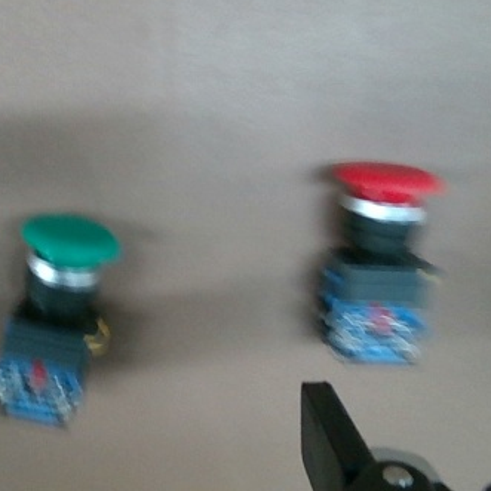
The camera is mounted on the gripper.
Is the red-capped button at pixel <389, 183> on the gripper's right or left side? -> To reach the red-capped button at pixel <389, 183>, the hand has to go right.
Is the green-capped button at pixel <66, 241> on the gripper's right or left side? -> To reach the green-capped button at pixel <66, 241>, the hand has to go left.
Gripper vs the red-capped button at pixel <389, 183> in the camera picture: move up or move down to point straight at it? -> In the camera picture, the vertical way to aim at the red-capped button at pixel <389, 183> is up.
